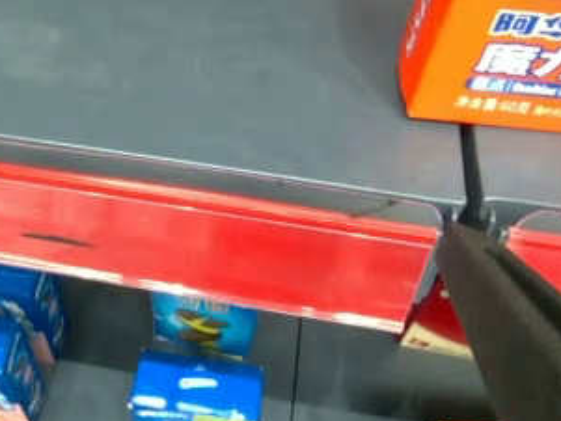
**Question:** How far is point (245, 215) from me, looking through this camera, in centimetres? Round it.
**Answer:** The depth is 20 centimetres.

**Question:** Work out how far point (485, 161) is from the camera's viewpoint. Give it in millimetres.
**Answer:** It's roughly 220 millimetres from the lens.

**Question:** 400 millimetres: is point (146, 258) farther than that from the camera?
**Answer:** No.

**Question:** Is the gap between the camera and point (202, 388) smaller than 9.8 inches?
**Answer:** No.

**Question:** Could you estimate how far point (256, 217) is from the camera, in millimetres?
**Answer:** That's 202 millimetres.

